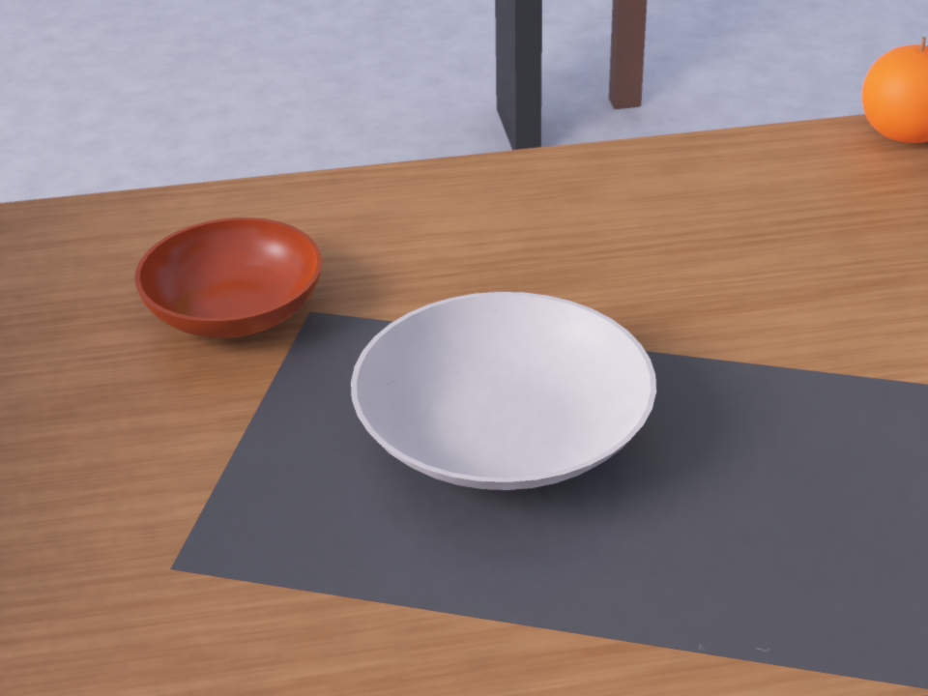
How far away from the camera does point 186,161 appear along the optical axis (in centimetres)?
286.3

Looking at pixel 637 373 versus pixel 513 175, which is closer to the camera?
pixel 637 373

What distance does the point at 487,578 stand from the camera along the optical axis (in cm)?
68.9

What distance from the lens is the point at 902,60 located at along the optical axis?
98.5 centimetres

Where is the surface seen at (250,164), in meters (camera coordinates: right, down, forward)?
(-0.427, -0.367, 2.847)

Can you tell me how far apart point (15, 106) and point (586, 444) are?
2603 millimetres

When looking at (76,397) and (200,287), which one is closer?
(76,397)

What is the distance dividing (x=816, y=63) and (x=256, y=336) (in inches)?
100.15

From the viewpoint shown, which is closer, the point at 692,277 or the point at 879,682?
the point at 879,682

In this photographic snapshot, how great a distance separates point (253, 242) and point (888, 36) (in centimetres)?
267.0

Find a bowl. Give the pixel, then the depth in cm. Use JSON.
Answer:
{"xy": [229, 275], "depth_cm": 89.7}

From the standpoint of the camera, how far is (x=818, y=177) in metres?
0.984

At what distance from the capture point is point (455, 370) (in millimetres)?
809

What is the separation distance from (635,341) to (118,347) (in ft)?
1.009

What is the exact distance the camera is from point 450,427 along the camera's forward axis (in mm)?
773

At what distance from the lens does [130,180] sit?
281.0 centimetres

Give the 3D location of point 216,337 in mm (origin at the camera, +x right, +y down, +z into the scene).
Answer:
(-146, -6, 838)

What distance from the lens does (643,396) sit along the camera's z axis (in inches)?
29.66
